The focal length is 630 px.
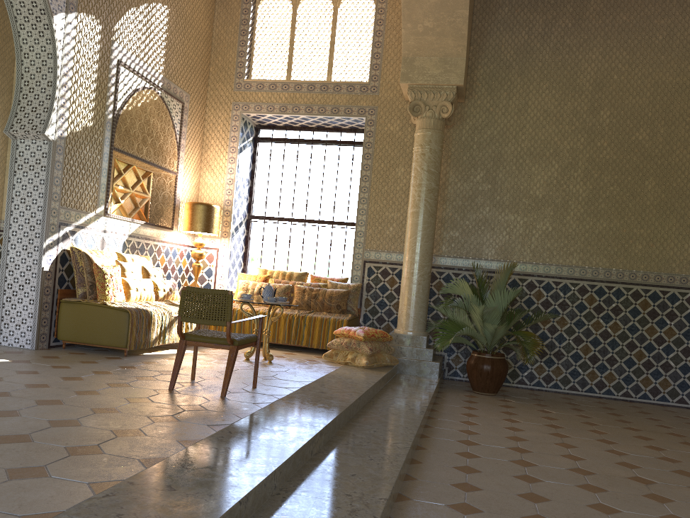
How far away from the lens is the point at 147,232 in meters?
12.1

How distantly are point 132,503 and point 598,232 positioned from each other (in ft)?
36.0

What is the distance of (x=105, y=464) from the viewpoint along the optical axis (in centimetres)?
425

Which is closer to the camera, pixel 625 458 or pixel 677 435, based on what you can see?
pixel 625 458

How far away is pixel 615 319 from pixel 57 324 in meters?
10.1

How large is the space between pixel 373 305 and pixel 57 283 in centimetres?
623

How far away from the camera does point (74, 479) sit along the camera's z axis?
3897 mm

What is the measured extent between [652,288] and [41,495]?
11.6 m

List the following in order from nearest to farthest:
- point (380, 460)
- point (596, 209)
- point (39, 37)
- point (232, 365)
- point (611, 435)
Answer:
point (380, 460)
point (232, 365)
point (611, 435)
point (39, 37)
point (596, 209)

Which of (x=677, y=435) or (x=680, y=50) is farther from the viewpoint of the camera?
(x=680, y=50)

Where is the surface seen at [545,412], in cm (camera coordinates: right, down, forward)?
(325, 249, 1010)

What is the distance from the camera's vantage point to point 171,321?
34.4 ft

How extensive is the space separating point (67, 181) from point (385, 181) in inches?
248

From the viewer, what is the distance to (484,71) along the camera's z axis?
13059mm

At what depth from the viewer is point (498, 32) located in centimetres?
1306

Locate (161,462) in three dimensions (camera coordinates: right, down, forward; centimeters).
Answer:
(-132, 146, 442)

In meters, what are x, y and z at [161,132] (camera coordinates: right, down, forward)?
(-3.60, -2.46, 12.39)

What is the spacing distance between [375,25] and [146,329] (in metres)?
8.10

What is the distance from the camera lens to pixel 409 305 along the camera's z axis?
12167 millimetres

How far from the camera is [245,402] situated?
22.3 ft

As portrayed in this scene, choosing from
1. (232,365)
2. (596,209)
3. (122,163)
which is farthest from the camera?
(596,209)

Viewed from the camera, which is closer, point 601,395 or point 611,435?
point 611,435

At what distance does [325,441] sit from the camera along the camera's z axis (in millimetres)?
6107
